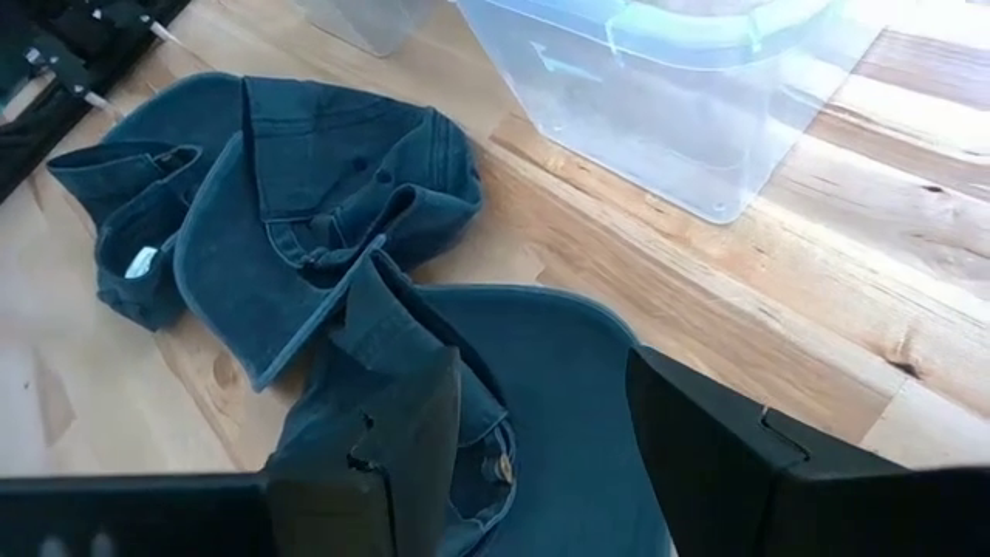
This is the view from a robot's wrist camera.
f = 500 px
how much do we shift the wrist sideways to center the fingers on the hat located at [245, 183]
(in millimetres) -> 188 millimetres left.
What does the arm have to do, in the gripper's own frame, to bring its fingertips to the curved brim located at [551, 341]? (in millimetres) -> Move 13 millimetres right, 60 millimetres down and 127 millimetres forward.
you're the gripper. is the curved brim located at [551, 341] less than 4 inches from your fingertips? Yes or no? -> No
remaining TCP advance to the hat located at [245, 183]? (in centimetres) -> About 24.7 centimetres, forward only.
